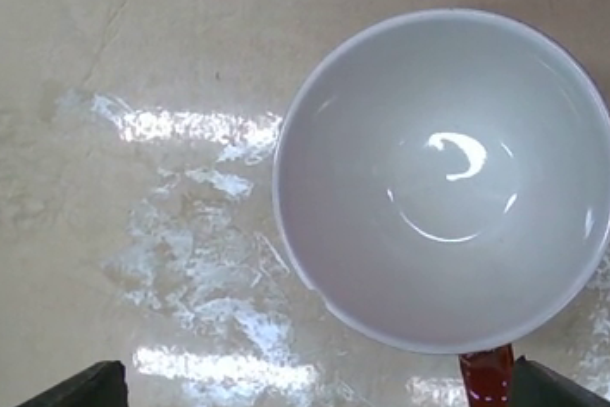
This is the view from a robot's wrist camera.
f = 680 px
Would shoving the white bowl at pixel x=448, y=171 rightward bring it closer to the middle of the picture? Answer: No
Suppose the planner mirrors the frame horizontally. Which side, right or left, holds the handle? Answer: Left
